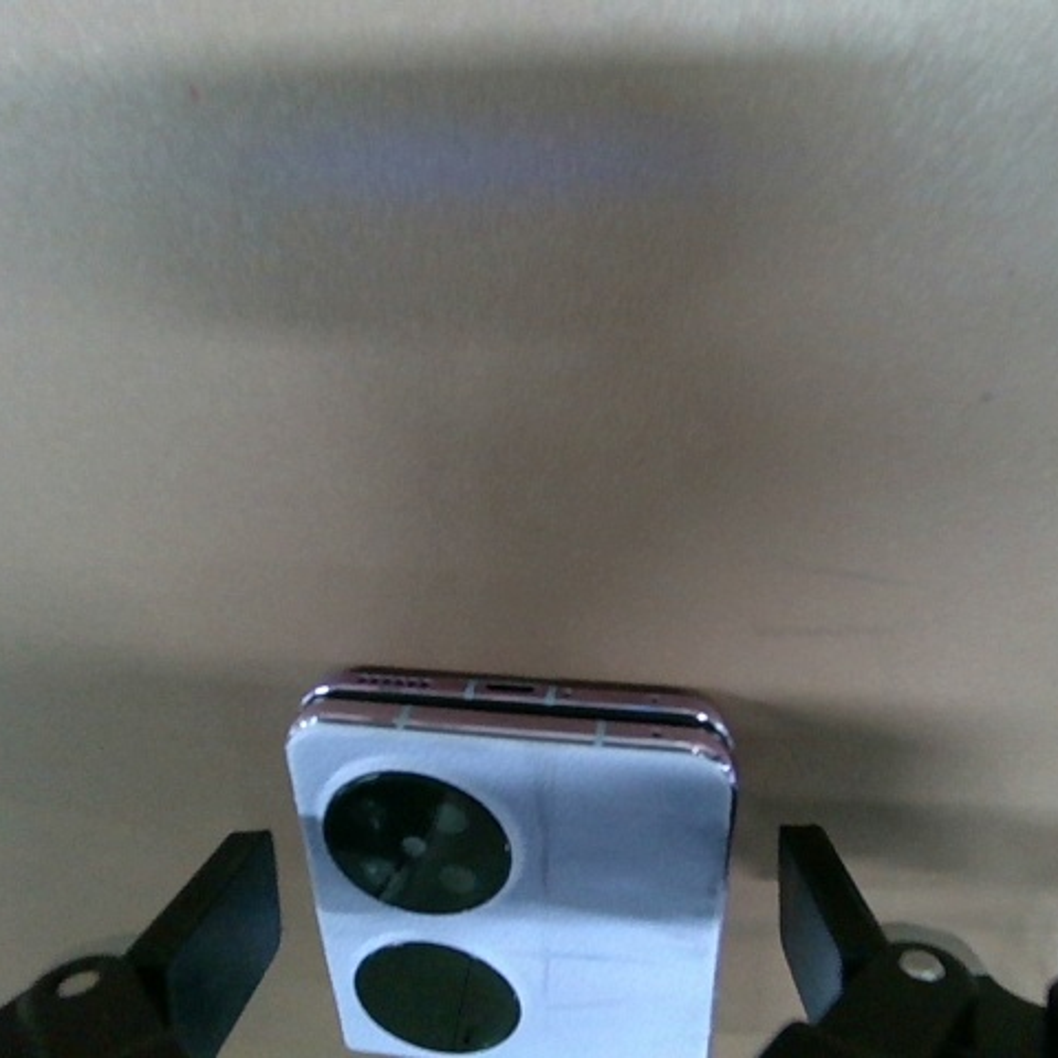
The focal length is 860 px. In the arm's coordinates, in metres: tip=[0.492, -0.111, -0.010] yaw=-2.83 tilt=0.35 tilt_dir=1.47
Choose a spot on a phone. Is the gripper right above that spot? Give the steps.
Phone: at (510, 884)
Spot straight below the gripper: (528, 842)
Offset right in the picture ≈ -0.001 m
Offset up in the picture ≈ 0.004 m
Picture right, in the arm's axes = (cos(yaw), sin(yaw)) = (cos(-2.83), sin(-2.83)) = (-0.952, -0.307)
Picture up, in the arm's axes = (-sin(yaw), cos(yaw)) = (0.307, -0.952)
Move = offset right × picture right + offset up × picture up = -0.001 × (-0.952, -0.307) + 0.004 × (0.307, -0.952) = (0.002, -0.004) m
Target = tip + move = (0.492, -0.111) + (0.002, -0.004) = (0.494, -0.115) m
Length of the move = √(0.002² + (-0.004)²) = 0.004 m
Lined up (within 0.02 m)? 0.004 < 0.02, so yes
